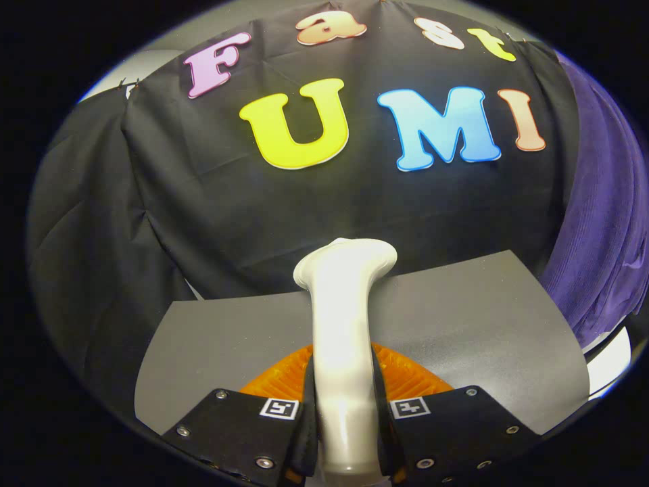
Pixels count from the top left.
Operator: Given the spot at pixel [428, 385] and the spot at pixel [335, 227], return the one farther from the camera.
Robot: the spot at pixel [335, 227]
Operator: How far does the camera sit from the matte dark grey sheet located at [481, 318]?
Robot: 15.2 centimetres
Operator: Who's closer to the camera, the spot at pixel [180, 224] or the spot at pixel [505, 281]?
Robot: the spot at pixel [505, 281]
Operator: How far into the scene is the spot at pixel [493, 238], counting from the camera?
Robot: 62.7 centimetres
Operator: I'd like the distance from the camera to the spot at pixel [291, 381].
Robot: 8.9 centimetres
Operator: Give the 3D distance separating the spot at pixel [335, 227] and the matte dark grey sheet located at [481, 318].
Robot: 55.8 centimetres
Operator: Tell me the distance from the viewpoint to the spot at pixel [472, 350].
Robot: 12.9 centimetres
